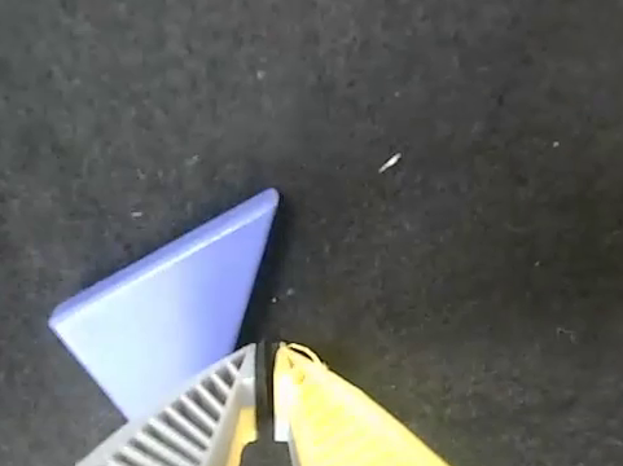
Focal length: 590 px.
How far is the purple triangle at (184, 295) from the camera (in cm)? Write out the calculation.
Physical span ≈ 2.4 cm
Opposite edges: (158, 250), (221, 357)
Span in the image = √((221 - 158)² + (357 - 250)²) = 124 px
Distance from the camera = focal length × physical span / span in the image = 590 × 2.4 / 124 = 11.4 cm
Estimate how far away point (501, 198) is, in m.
0.109
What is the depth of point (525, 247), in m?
0.113
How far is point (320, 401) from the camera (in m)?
0.106
